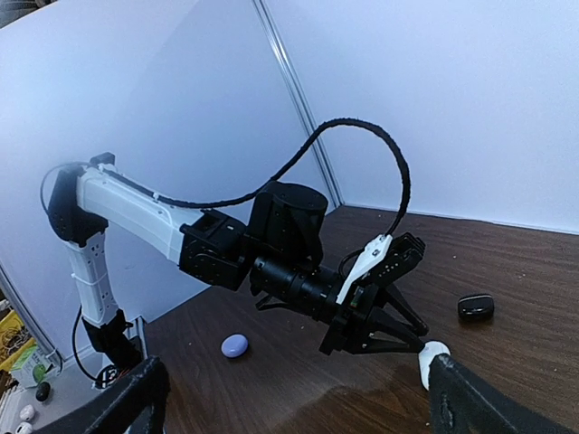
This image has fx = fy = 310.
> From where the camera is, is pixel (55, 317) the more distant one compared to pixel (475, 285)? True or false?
True
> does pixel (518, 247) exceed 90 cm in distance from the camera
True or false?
False
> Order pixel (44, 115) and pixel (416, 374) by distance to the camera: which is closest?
Pixel (416, 374)
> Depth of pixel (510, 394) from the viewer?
23.8 cm
